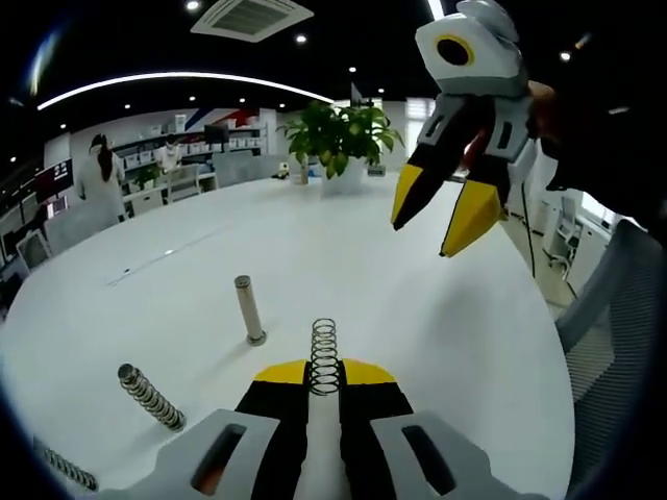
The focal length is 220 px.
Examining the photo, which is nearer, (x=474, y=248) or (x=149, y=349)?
(x=149, y=349)

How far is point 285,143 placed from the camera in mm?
6182

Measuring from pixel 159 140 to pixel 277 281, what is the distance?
550.1 cm

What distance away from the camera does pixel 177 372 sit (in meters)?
0.125

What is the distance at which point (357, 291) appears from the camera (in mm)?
228

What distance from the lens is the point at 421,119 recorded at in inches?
160.77

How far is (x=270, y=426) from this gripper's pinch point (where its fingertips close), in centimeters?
6.8

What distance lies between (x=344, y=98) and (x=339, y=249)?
6.394 meters

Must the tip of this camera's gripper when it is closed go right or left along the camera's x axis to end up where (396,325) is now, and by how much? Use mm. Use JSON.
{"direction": "right", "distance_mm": 56}

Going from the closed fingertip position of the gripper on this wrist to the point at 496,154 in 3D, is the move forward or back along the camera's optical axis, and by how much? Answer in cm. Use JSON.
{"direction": "back", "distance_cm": 2.1}

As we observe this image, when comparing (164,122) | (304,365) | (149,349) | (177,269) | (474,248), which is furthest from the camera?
(164,122)

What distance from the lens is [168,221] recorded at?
1.668ft

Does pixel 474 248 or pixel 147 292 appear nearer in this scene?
pixel 147 292

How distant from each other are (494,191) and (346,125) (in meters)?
0.610

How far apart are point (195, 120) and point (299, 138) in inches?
221.53

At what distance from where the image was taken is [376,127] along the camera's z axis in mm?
607

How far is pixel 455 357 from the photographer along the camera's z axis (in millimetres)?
141

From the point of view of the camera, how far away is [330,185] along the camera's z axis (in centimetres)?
68.9

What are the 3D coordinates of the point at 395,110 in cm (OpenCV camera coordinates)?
(163.8, -364.1, 433.2)

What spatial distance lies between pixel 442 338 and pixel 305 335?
0.117 meters

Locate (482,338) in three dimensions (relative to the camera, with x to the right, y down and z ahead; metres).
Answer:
(0.138, 0.071, 0.154)

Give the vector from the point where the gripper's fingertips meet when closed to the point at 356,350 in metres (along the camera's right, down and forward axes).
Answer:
(0.018, 0.011, 0.042)

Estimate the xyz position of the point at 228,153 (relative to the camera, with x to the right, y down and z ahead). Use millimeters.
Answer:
(-965, -1021, 1797)

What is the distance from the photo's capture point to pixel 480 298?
205 millimetres

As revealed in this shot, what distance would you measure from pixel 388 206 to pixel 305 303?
1.433 feet

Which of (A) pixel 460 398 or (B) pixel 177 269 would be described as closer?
(A) pixel 460 398

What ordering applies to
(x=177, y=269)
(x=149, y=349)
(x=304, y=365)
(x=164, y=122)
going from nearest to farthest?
(x=304, y=365) < (x=149, y=349) < (x=177, y=269) < (x=164, y=122)
